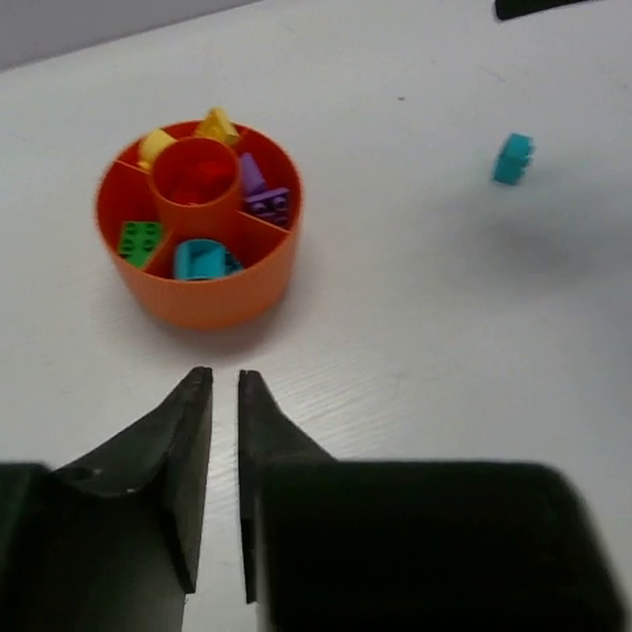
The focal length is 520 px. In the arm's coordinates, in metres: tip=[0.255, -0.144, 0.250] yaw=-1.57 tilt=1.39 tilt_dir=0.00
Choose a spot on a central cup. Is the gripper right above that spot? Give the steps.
Central cup: pixel (194, 177)
Spot straight below the gripper: (240, 513)
Error right in the picture: about -0.033 m
Error up in the picture: about 0.211 m
Picture right, in the arm's axes = (cos(yaw), sin(yaw)) = (cos(-1.57), sin(-1.57)) = (0.001, -1.000)
Picture up, in the arm's axes = (-sin(yaw), cos(yaw)) = (1.000, 0.001)
Move = error right * picture right + error up * picture up = -0.033 * (0.001, -1.000) + 0.211 * (1.000, 0.001) = (0.211, 0.033) m
Goal = tip + move = (0.255, -0.144) + (0.211, 0.033) = (0.466, -0.111) m
Length of the move = sqrt(0.211^2 + 0.033^2) = 0.214 m
Lined up (within 0.02 m)? 0.214 >= 0.02, so no
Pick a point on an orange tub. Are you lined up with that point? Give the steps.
Orange tub: pixel (132, 194)
Spot straight below the gripper: (240, 513)
Error right in the picture: about -0.088 m
Error up in the picture: about 0.231 m
Picture right, in the arm's axes = (cos(yaw), sin(yaw)) = (cos(-1.57), sin(-1.57)) = (0.001, -1.000)
Picture up, in the arm's axes = (-sin(yaw), cos(yaw)) = (1.000, 0.001)
Move = error right * picture right + error up * picture up = -0.088 * (0.001, -1.000) + 0.231 * (1.000, 0.001) = (0.231, 0.088) m
Goal = tip + move = (0.255, -0.144) + (0.231, 0.088) = (0.486, -0.056) m
Length of the move = sqrt(0.231^2 + 0.088^2) = 0.247 m
Lined up (within 0.02 m)? 0.247 >= 0.02, so no
